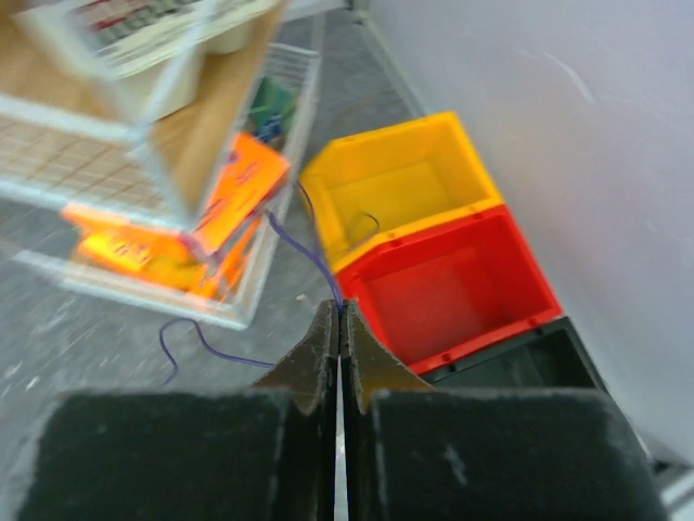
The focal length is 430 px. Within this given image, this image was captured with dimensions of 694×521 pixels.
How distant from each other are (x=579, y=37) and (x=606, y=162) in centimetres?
11.0

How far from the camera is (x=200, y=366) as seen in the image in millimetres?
417

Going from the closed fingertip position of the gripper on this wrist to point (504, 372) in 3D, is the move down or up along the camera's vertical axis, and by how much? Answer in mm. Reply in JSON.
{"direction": "down", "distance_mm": 96}

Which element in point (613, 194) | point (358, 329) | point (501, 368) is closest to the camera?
point (358, 329)

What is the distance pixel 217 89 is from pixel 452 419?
23.6 cm

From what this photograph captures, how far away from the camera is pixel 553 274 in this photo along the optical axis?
1.651 ft

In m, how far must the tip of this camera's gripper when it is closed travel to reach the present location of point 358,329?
0.04

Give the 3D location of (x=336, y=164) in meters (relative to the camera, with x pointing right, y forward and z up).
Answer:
(-0.009, 0.454, 0.103)

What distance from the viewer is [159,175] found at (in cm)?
15.8

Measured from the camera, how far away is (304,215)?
1.592 feet

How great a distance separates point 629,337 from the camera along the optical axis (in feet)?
1.42

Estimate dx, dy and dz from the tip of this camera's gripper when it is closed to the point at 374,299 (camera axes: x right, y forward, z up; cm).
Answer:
(3.4, 30.5, -2.2)

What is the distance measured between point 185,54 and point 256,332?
0.31m

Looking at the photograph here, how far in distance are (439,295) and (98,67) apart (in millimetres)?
373

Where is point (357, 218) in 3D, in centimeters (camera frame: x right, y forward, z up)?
(1.4, 48.6, 4.8)

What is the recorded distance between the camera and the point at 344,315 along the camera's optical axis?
0.429ft

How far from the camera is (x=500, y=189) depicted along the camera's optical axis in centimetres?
53.5

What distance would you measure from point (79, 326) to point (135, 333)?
5.5 centimetres

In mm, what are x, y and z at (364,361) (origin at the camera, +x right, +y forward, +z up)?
(4, 92, -22)

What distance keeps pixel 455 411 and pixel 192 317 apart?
0.44 metres

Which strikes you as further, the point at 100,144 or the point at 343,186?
the point at 343,186

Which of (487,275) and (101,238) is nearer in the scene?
(101,238)

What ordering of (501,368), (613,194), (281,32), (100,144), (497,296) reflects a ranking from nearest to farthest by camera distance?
1. (100,144)
2. (613,194)
3. (501,368)
4. (497,296)
5. (281,32)

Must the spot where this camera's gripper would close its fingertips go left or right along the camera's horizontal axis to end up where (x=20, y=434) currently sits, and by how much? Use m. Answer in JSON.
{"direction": "left", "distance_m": 0.022}

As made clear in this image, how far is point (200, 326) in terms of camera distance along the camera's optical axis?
43.1 cm

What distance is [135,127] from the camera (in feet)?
0.44
